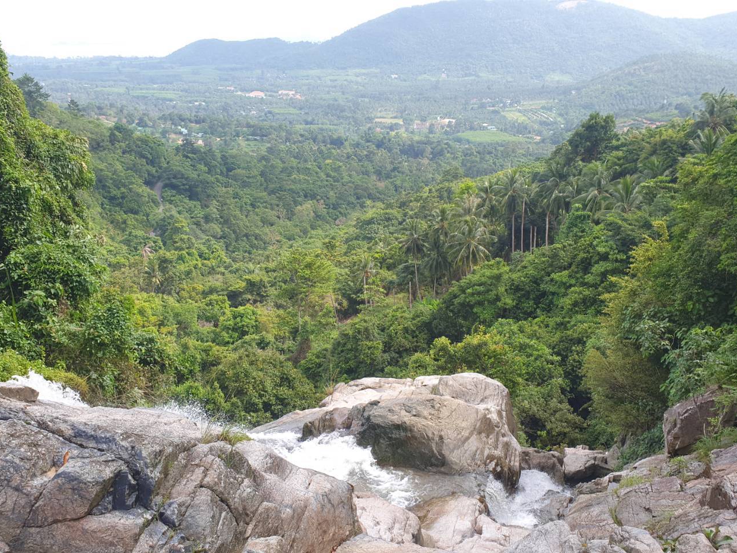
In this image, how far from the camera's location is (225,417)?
22839mm

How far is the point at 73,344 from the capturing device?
47.6ft

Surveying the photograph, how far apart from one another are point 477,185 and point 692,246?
4969 centimetres

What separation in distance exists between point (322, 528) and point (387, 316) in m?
29.0

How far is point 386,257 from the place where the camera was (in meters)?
55.1

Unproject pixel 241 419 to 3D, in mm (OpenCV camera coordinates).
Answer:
(-5402, 6104, 24057)

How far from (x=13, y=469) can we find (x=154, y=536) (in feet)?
4.77

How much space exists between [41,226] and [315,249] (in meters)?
48.4

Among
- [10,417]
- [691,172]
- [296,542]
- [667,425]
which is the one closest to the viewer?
[10,417]

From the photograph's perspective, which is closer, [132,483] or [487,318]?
[132,483]

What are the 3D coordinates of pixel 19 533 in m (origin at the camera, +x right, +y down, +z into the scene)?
(-3.14, 2.32, 5.18)

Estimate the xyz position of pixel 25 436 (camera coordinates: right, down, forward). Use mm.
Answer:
(-3376, 1578, 5656)

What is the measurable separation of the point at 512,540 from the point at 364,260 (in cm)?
3601

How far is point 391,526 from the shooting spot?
9.95m

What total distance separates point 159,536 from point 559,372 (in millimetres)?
22156

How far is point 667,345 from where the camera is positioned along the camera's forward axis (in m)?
14.0

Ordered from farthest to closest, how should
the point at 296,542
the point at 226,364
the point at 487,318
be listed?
the point at 487,318, the point at 226,364, the point at 296,542

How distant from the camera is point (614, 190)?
37.6 metres

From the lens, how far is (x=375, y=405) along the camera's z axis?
54.1 ft

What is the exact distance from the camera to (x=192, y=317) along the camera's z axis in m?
44.6

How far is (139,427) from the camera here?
6.65 metres

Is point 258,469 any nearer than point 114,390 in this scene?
Yes

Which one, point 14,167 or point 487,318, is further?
point 487,318
